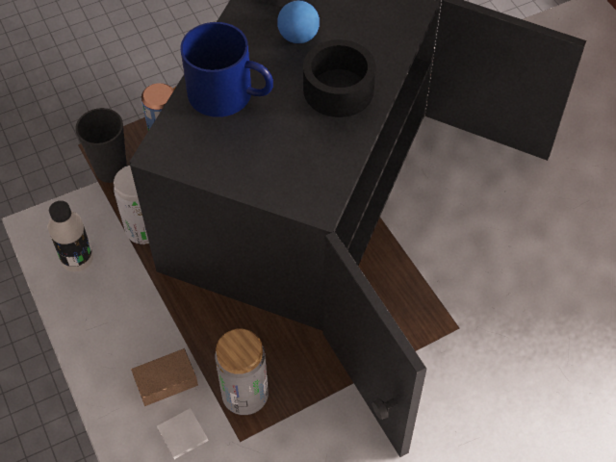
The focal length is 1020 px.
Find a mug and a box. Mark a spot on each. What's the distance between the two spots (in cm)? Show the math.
Mug: at (220, 84), depth ≈ 133.1 cm
Box: at (165, 376), depth ≈ 143.9 cm
Gap across the image ≈ 40.6 cm
Depth gap = 143.9 − 133.1 = 10.8 cm
Distance = √(gap across the image² + depth gap²) = √(40.6² + 10.8²) = 42.0 cm
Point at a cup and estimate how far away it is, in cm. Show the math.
Position in the image: (99, 132)
Edges: (86, 153), (123, 135)
Size in pixels = √((123 − 86)² + (153 − 135)²) = 41 px
True size ≈ 6.6 cm
Depth = focal length × true size / size in pixels = 1020 × 6.6 / 41 = 164.2 cm
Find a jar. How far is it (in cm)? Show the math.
Position in the image: (242, 372)
Edges: (218, 374), (265, 369)
Size in pixels = √((265 − 218)² + (374 − 369)²) = 47 px
True size ≈ 6.3 cm
Depth = focal length × true size / size in pixels = 1020 × 6.3 / 47 = 136.7 cm
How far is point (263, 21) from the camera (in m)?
1.483
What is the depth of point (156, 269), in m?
1.563
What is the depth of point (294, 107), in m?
1.394
